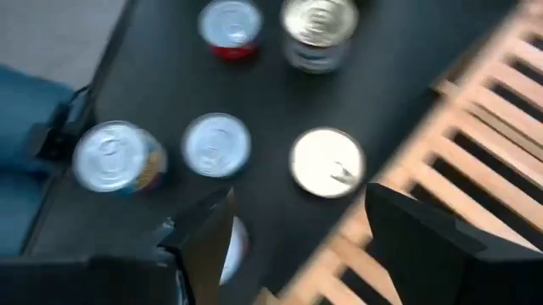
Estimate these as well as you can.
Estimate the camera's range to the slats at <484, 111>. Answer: 21.3 cm
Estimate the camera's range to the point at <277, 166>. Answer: 38.6 cm
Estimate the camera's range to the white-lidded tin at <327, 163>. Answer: 33.9 cm
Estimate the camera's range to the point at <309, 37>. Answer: 34.1 cm
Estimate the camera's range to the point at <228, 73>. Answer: 42.2 cm
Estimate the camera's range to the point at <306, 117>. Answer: 39.9 cm
